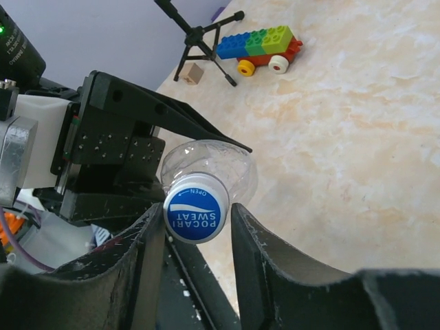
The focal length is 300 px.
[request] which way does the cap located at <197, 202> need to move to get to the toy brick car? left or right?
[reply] right
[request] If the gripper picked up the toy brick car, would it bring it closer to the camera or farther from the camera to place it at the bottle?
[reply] closer
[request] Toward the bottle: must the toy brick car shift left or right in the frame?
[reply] left
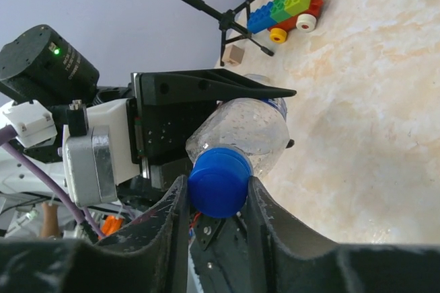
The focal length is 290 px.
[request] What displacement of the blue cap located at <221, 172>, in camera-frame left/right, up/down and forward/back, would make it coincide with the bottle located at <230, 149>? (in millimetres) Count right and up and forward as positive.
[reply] (4, 10, 16)
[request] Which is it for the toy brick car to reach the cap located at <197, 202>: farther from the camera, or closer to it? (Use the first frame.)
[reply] closer
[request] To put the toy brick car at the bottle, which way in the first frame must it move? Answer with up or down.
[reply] down
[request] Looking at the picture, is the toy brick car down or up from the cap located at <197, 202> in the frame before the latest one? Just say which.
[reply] up
